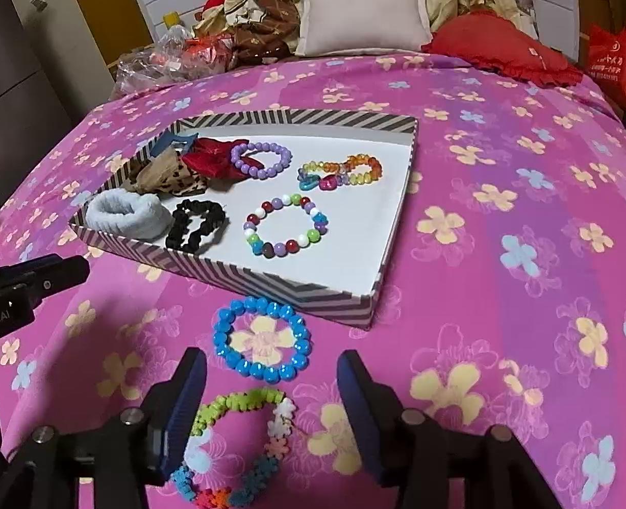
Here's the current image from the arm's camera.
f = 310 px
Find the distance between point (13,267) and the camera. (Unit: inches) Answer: 5.4 inches
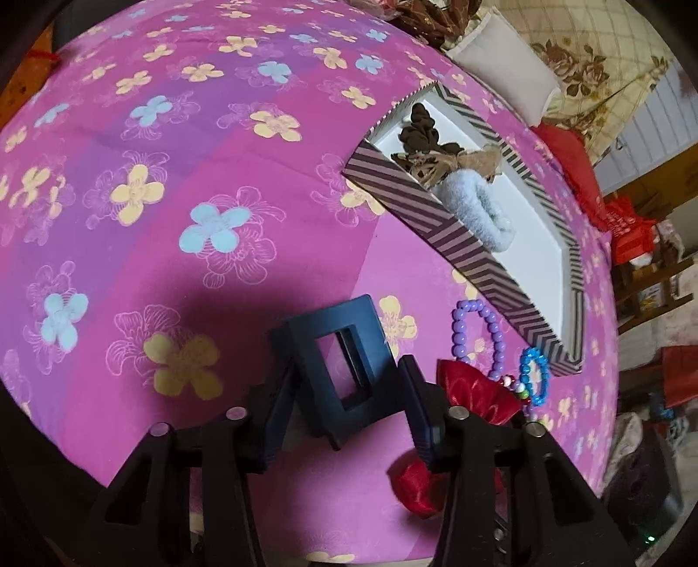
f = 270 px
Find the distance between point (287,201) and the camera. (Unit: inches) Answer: 6.2 inches
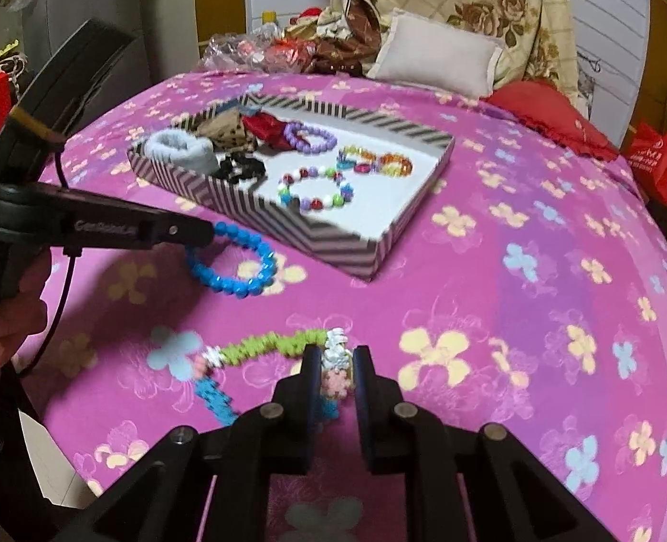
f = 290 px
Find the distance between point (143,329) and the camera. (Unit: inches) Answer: 6.2 inches
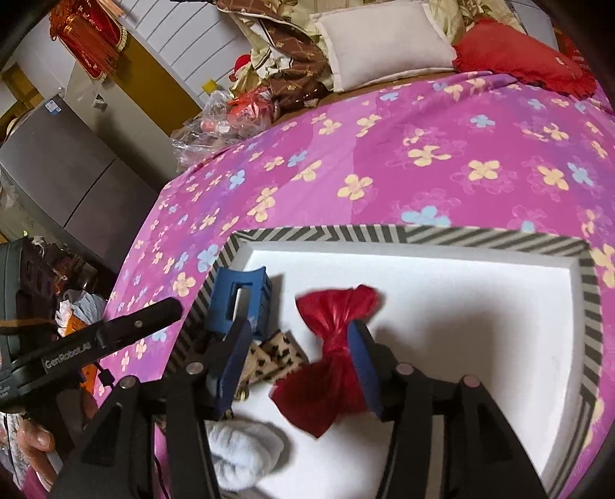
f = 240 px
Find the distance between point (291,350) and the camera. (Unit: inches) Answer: 6.5 inches
